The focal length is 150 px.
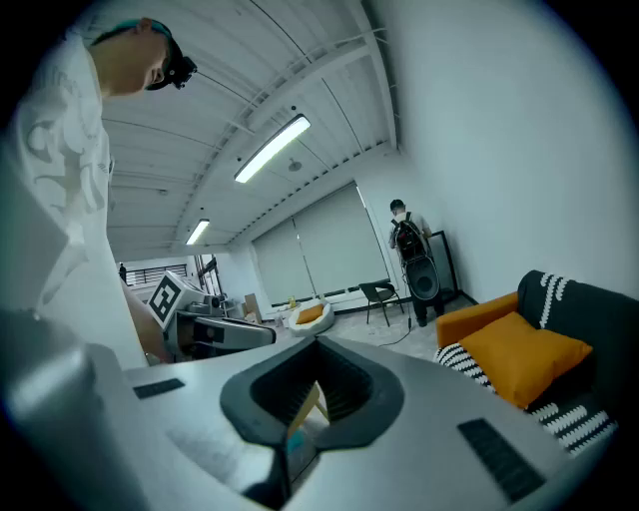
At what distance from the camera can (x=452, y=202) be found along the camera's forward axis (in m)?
1.258

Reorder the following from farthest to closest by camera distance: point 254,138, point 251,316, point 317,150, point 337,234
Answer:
point 251,316
point 337,234
point 317,150
point 254,138

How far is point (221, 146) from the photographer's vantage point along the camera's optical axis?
4.879 ft

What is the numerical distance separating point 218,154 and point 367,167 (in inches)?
95.53

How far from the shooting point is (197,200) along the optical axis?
202.5 cm

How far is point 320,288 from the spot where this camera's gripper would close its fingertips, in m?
3.097

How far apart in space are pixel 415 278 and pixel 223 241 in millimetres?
4760

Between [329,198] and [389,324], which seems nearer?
[389,324]

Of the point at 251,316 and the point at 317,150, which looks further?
the point at 251,316

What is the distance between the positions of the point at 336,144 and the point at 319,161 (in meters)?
0.443

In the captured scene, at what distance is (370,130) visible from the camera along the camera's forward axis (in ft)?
6.333

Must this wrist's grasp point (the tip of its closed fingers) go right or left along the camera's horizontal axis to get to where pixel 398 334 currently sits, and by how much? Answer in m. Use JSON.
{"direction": "right", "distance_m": 0.950}

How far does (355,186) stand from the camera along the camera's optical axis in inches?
106.03

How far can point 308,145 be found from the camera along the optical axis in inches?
78.55

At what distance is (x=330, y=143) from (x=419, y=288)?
7.907 feet

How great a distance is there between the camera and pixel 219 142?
4.663 feet

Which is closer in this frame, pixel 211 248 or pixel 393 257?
pixel 393 257

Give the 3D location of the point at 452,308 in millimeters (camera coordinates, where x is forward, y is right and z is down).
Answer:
(1482, 1682, 652)

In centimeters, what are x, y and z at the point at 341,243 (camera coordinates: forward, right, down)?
(289.1, 45.0, -26.8)

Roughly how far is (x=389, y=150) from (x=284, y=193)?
88.42 inches

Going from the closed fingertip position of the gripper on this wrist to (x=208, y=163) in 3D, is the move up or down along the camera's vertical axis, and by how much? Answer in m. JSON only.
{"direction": "up", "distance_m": 1.363}

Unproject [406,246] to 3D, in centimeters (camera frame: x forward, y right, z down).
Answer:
(147.8, 93.7, -11.6)

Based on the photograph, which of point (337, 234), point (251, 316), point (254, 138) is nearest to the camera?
point (254, 138)

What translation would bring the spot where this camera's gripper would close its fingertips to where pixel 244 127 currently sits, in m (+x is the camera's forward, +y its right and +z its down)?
(1.117, -0.783, -1.433)

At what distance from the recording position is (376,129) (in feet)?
6.312

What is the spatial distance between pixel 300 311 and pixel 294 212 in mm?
2075

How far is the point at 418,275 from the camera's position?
1.458 m
